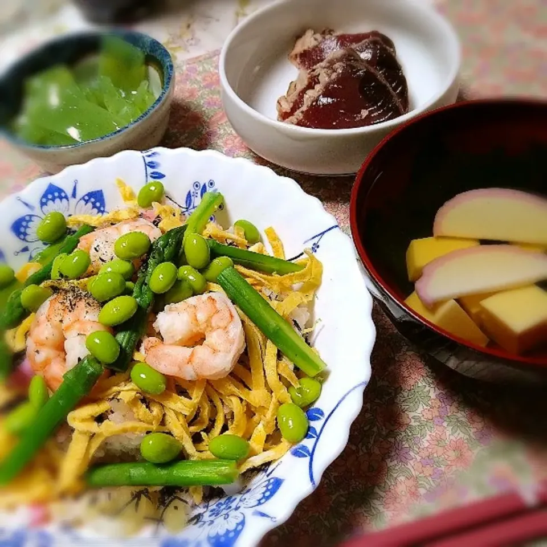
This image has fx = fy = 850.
Estimate the true distance between the spot at column 511, row 241 and the edamame bean located at column 292, row 422. Tell me briefly.
Answer:
It's about 11.6 centimeters.
the depth at the green asparagus spear located at column 164, row 473? Tell me briefly.
Answer:
29.5 centimeters, roughly.
Please determine how far apart the green asparagus spear located at column 164, row 473 and the cooked shrimp located at column 196, row 339 are. Tell me briefly.
Answer:
Roughly 4.8 centimeters.
How far apart are the spot at column 424, row 195 and the spot at column 59, row 399 in real space, point to point? Tell me briefly.
Answer:
I get 17.1 centimeters.
What depth does the camera see the edamame bean located at column 292, row 422 at? Tell me briefly.
Answer:
About 29.6 centimeters.
